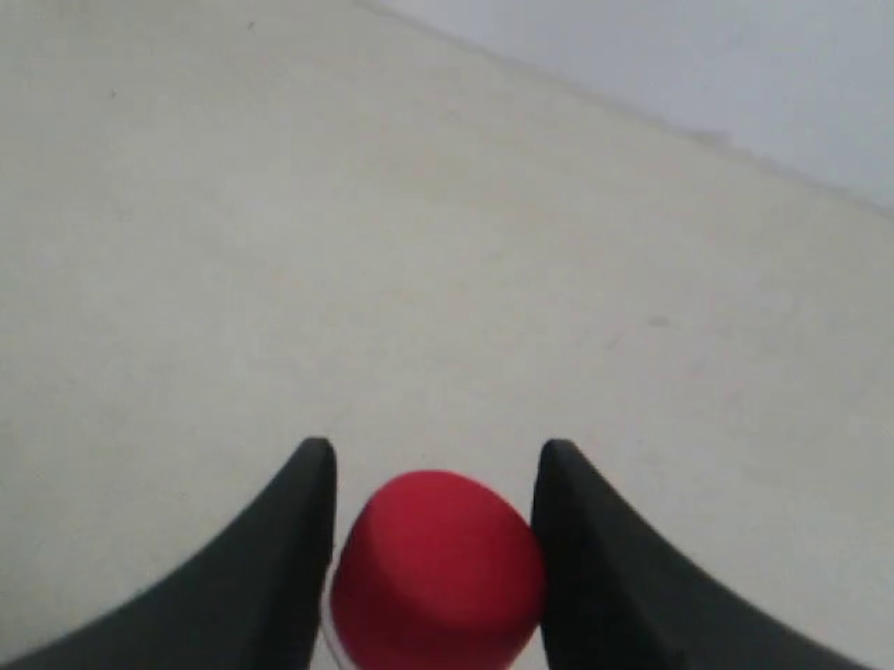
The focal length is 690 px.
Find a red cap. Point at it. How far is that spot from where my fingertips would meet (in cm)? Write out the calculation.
Where the fingertips would meet: pixel (442, 491), depth ≈ 12.0 cm
Red cap: pixel (436, 566), depth ≈ 9.8 cm
Forward = object depth - fingertip depth = 9.8 - 12.0 = -2.2 cm
Right of the fingertips ≈ -0.1 cm
Down from the fingertips ≈ 0.5 cm
Distance = √(forward² + right² + down²) = √((-2.2)² + (-0.1)² + 0.5²) = 2.3 cm
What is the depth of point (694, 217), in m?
0.376
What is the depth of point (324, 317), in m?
0.355
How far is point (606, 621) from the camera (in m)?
0.076
